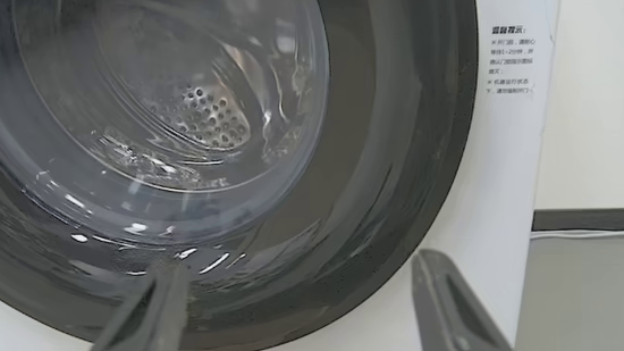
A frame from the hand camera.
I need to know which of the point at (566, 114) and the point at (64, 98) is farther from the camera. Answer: point at (566, 114)
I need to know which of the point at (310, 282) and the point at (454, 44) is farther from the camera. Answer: point at (310, 282)
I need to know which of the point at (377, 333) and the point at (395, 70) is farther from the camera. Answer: point at (377, 333)
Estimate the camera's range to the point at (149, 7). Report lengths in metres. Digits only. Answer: 0.413
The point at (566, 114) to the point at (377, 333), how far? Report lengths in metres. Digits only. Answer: 0.630
